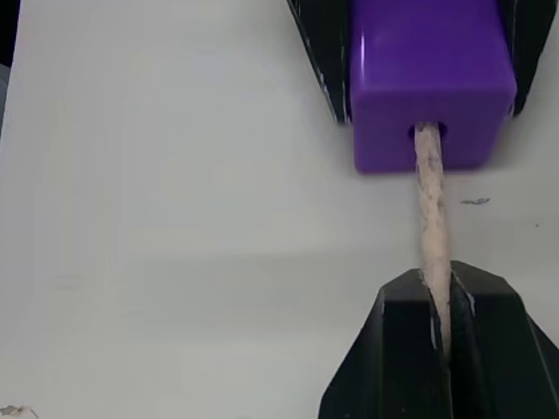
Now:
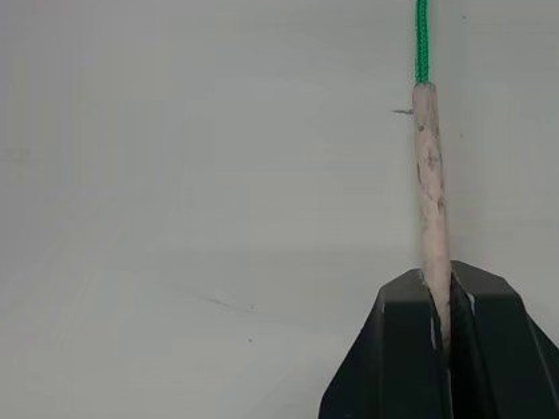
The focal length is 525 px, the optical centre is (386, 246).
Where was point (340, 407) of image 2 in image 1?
on the gripper
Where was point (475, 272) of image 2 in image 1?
on the gripper
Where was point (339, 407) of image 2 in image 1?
on the gripper
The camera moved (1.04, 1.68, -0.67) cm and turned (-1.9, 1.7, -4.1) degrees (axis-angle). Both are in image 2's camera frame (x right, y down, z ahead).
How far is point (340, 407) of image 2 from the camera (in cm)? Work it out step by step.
Same point in image 1: it moves with the camera, so can't triangulate
Depth by eye ≈ 6.6 cm
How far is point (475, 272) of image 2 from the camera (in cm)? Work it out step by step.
Same point in image 1: it moves with the camera, so can't triangulate
Depth by eye ≈ 9.1 cm
